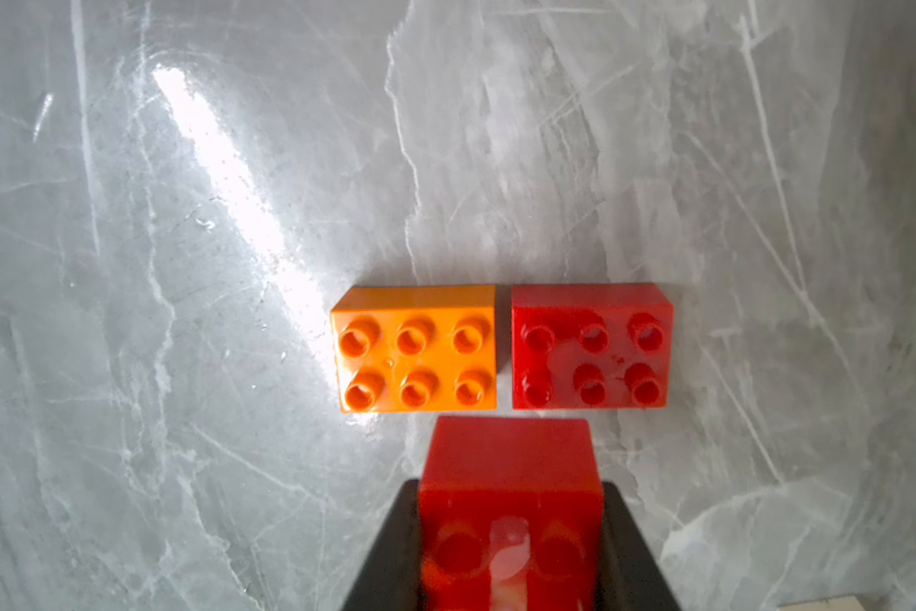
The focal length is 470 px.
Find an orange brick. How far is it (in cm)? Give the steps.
Position in the image: (413, 334)
Endpoints: (335, 350), (494, 347)
Apparent size = sqrt((494 - 335)^2 + (350 - 347)^2) = 159 px
True size: about 4.6 cm
Distance = focal length * true size / apparent size = 470 * 4.6 / 159 = 13.6 cm
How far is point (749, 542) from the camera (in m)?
0.184
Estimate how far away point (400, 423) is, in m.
0.168
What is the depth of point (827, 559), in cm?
18.7
